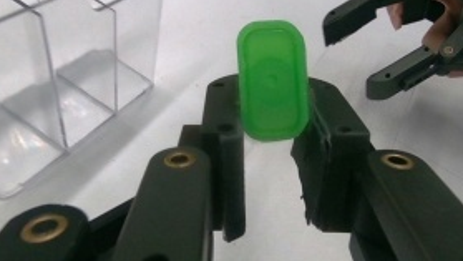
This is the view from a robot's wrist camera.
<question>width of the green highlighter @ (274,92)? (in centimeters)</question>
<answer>~1.7 cm</answer>
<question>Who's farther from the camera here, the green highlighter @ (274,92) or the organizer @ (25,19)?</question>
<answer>the organizer</answer>
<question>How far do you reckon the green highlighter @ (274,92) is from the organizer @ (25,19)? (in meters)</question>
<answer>~0.106 m</answer>
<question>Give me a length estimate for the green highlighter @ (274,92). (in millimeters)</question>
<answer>~29 mm</answer>
